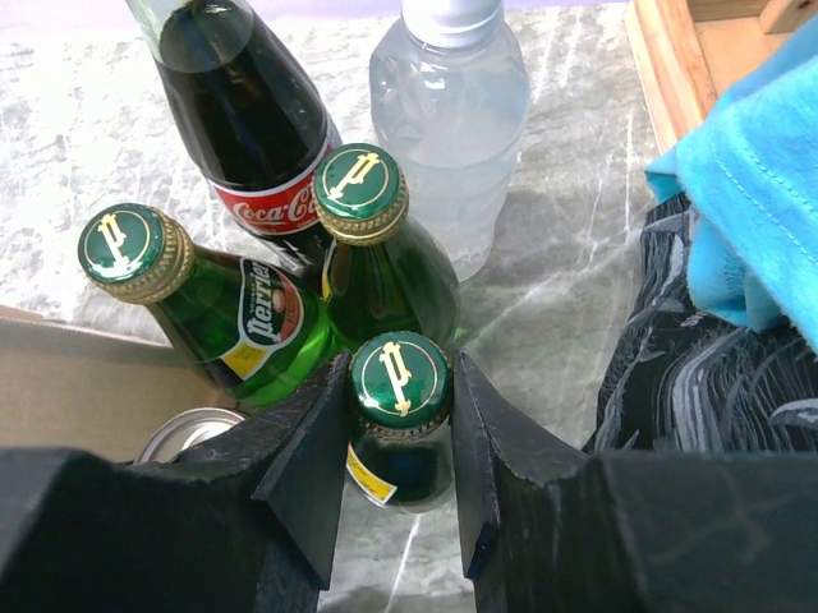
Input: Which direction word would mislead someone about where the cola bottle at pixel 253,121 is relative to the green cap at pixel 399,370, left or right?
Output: Right
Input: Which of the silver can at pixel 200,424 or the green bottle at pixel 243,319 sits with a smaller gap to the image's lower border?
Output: The silver can
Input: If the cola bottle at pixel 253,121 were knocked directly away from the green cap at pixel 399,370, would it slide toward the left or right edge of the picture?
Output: Left
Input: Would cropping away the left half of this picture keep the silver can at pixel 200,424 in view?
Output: No
